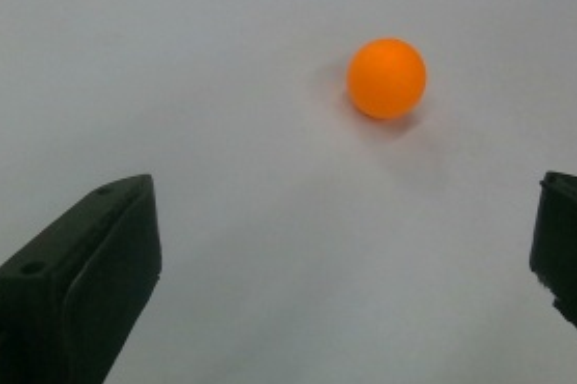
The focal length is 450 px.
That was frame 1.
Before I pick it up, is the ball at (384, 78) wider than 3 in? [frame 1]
No.
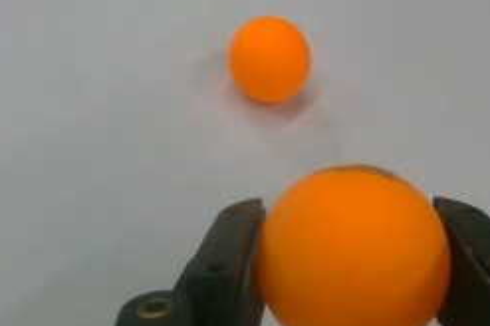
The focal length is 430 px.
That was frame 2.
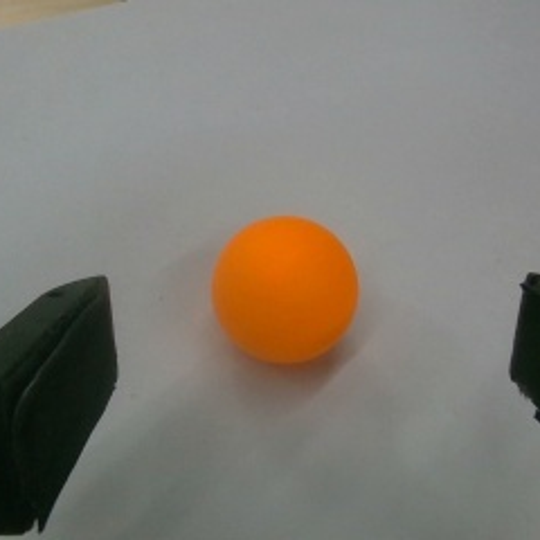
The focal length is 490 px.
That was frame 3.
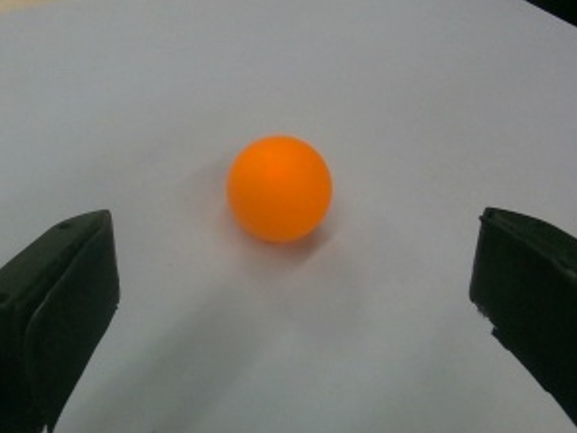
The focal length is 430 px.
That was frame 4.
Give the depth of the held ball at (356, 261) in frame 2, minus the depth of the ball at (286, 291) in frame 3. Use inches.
-2 in.
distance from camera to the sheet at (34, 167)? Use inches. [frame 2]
7 in.
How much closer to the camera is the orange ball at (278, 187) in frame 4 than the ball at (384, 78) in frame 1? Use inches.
3 in.
